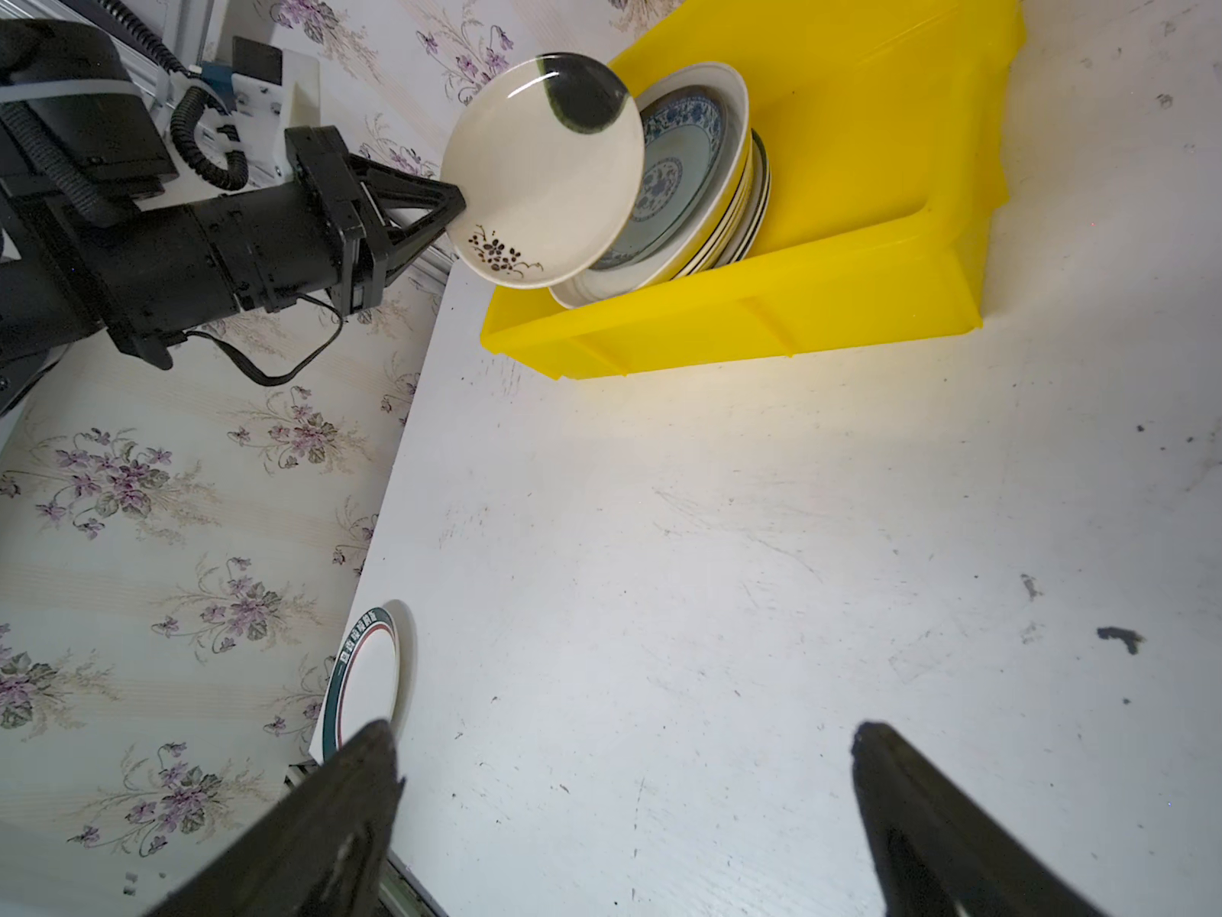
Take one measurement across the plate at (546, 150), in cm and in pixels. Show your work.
Physical size ≈ 14.4 cm
Opposite edges: (532, 59), (554, 283)
Size in the image = √((554 - 532)² + (283 - 59)²) = 225 px
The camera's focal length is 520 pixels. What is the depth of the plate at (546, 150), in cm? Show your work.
Depth = focal length · physical size / size in the image = 520 · 14.4 / 225 = 33.3 cm
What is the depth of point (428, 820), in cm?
44.6
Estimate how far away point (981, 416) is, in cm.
24.7
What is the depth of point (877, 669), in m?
0.245
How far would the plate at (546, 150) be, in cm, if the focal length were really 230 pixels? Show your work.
Depth = focal length · physical size / size in the image = 230 · 14.4 / 225 = 14.7 cm
